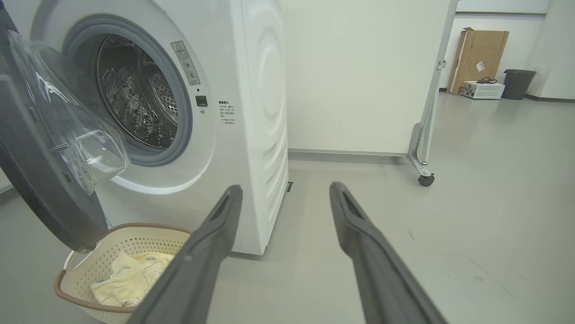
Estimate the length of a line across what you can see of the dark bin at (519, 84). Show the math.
Physical size ≈ 26.1 cm
Endpoints: (503, 83), (529, 85)
Size in pixels = sqrt((529 - 503)^2 + (85 - 83)^2) = 26 px
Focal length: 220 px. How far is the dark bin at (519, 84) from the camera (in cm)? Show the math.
Distance = focal length * physical size / size in pixels = 220 * 26.1 / 26 = 220.8 cm
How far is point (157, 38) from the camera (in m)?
0.419
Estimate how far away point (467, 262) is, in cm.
63.4
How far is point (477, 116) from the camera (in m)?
1.836
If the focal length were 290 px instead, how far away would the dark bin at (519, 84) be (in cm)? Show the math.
Distance = focal length * physical size / size in pixels = 290 * 26.1 / 26 = 291.1 cm
